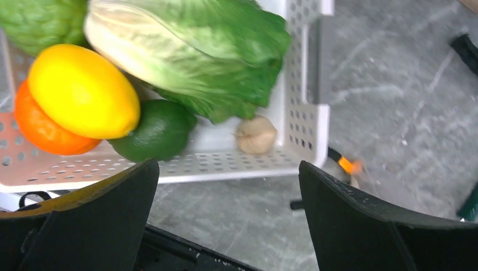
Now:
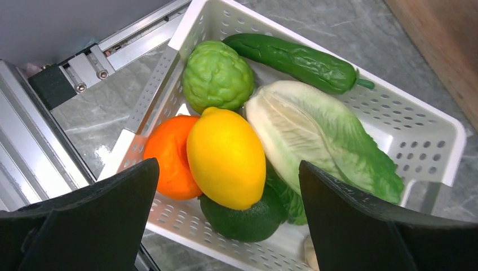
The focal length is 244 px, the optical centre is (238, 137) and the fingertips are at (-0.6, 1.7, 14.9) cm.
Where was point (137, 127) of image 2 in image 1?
out of view
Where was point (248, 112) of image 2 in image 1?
[88, 37]
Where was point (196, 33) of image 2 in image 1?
out of view
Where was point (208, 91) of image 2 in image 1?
[32, 34]
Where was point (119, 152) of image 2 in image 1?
out of view
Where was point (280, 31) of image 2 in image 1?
out of view
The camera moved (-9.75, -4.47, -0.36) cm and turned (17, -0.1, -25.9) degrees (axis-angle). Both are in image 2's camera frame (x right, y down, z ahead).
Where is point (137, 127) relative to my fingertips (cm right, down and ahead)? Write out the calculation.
In image 1: out of view, so can't triangulate
Estimated depth ≈ 19.9 cm
Right of the camera = (x − centre x) × depth ÷ focal length = (137 − 238) × 19.9 ÷ 244 = -8.2 cm
Down from the camera = (y − centre y) × depth ÷ focal length = (127 − 137) × 19.9 ÷ 244 = -0.8 cm
From the fingertips = (right, down, depth) − fingertips = (-8.2, -0.8, 19.9) − (-0.6, 1.7, 14.9) = (-7.6, -2.5, 5.0) cm
Between the fingers? no
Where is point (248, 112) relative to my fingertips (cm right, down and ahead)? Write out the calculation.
In image 1: (88, 37)
Lens distortion: small
Corrected for the turn = (88, 37) rotated by (-17, 0.1, 25.9) degrees = (141, 64)
Shift in x = 141 − 248 = -107 px
Pixels from centre = 141 − 238 = -97 px
Depth = (focal length × move right − pixels from centre × move ahead) ÷ shift = (244 × (-9.75) − (-97) × (-0.36)) ÷ (-107) = (-2379 − 34.92) ÷ (-107) = -2413.92 ÷ (-107) = 22.6 cm
Right of the camera = (x − centre x) × depth ÷ focal length = (248 − 238) × 22.6 ÷ 244 = 0.9 cm
Down from the camera = (y − centre y) × depth ÷ focal length = (112 − 137) × 22.6 ÷ 244 = -2.3 cm
From the fingertips = (right, down, depth) − fingertips = (0.9, -2.3, 22.6) − (-0.6, 1.7, 14.9) = (1.5, -4.0, 7.7) cm
Between the fingers? no
